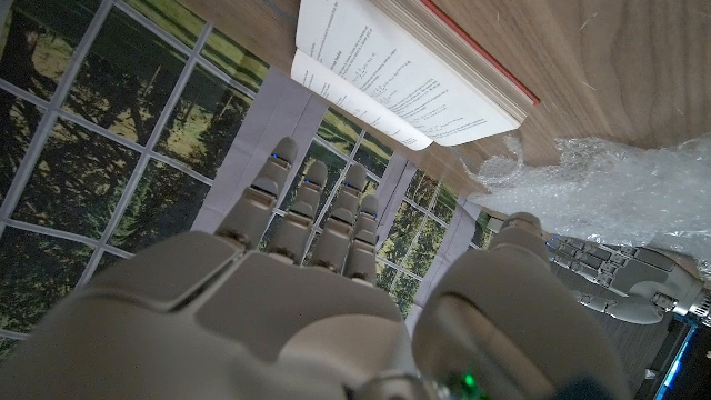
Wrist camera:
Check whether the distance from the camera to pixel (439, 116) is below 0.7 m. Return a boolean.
True
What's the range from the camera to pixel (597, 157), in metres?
0.26
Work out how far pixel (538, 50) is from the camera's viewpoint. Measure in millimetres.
187
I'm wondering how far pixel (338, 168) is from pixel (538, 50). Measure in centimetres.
52
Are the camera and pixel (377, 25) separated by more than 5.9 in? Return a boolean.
True
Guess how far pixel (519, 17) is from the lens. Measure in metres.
0.17
